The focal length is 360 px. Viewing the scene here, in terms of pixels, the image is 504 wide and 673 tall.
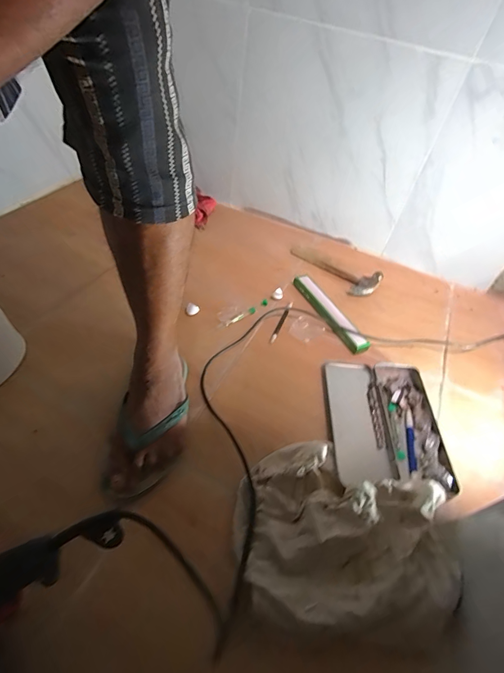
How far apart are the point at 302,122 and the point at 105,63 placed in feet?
2.460

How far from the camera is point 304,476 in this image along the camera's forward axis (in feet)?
1.806

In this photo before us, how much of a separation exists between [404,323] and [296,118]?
588mm

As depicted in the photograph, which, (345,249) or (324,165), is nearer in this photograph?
(324,165)

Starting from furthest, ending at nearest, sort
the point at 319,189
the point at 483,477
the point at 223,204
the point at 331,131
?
1. the point at 223,204
2. the point at 319,189
3. the point at 331,131
4. the point at 483,477

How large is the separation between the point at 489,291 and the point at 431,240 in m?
0.214

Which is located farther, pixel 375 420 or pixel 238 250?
pixel 238 250

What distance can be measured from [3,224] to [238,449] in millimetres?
908

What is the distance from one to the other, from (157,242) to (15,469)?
0.406 meters

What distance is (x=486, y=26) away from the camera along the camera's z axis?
0.672 meters

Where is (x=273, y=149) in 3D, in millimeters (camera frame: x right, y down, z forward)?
(60, -517, 985)

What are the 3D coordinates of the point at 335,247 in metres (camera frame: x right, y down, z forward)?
(0.252, -0.268, 1.073)

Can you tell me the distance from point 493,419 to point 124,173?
761mm

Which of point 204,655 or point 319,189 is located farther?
point 319,189

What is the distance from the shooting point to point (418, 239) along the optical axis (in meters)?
0.964

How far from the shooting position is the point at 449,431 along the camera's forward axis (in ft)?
2.213

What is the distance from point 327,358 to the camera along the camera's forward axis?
2.415 feet

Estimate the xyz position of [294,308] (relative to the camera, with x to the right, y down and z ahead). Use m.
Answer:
(0.100, -0.065, 0.828)

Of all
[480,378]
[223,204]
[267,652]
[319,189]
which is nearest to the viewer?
[267,652]

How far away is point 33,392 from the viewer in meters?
0.619

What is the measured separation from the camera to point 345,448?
602mm

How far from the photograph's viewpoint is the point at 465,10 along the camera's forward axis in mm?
672

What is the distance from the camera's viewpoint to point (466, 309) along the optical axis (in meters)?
0.922
